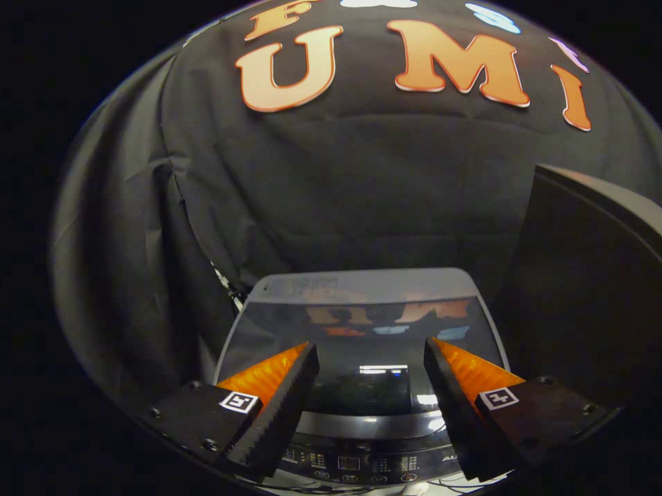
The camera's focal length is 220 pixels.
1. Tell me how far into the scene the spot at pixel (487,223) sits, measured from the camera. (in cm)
50.6
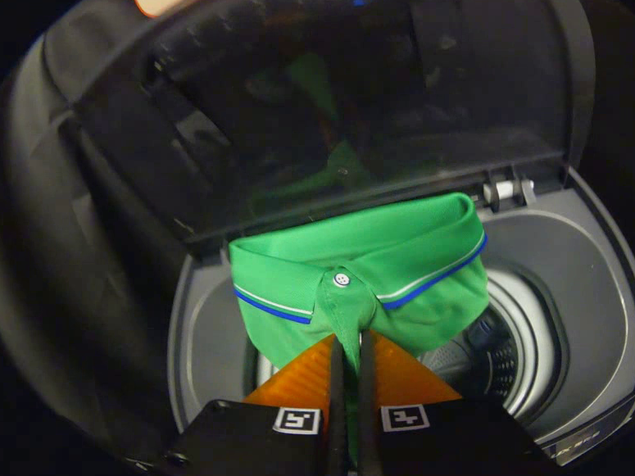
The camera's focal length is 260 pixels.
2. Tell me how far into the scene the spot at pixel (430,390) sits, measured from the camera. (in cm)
8.0
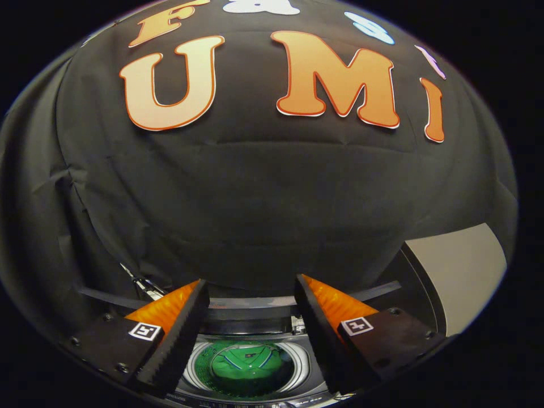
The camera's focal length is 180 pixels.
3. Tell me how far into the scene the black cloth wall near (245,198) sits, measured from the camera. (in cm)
50.1
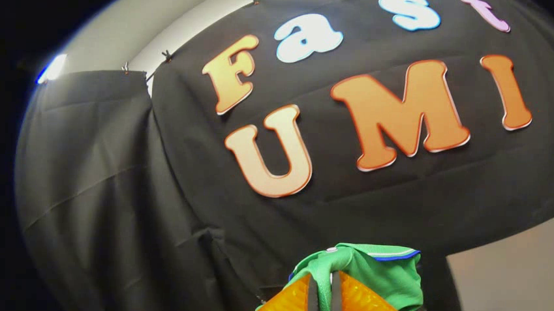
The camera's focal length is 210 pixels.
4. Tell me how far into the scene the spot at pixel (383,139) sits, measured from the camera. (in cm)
55.0
